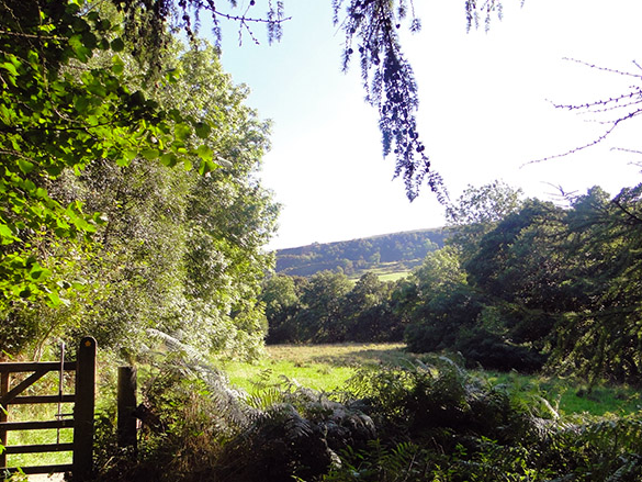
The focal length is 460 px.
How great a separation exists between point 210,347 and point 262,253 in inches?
234

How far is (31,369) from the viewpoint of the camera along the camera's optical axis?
529 cm

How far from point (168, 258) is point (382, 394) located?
28.8ft

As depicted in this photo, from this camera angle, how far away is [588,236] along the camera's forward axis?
435 cm

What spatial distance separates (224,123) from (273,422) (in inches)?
554

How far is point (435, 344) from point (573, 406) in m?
17.7

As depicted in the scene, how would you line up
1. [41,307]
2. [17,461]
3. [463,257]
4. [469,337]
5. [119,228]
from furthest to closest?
[463,257]
[469,337]
[119,228]
[41,307]
[17,461]

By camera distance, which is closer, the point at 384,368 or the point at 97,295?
the point at 384,368

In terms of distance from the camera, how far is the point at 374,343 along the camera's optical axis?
42.6 metres

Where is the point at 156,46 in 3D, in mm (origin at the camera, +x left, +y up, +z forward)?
(1023, 1202, 2813)

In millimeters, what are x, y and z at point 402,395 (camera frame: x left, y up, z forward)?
(-917, -1766, 5239)

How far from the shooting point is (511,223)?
2642 cm

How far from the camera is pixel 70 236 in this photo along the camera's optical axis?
9.32 feet

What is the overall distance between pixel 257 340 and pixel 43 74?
2051 cm

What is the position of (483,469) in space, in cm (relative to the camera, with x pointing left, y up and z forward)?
(-113, -159, 323)

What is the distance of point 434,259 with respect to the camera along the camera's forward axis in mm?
38464

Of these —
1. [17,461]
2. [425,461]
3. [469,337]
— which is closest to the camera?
[425,461]

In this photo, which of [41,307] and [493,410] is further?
[41,307]

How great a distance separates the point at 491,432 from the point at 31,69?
16.4 ft

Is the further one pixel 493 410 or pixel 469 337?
pixel 469 337

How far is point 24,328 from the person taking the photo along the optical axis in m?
9.82

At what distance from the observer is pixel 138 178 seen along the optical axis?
39.2ft

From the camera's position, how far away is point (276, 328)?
5617 cm
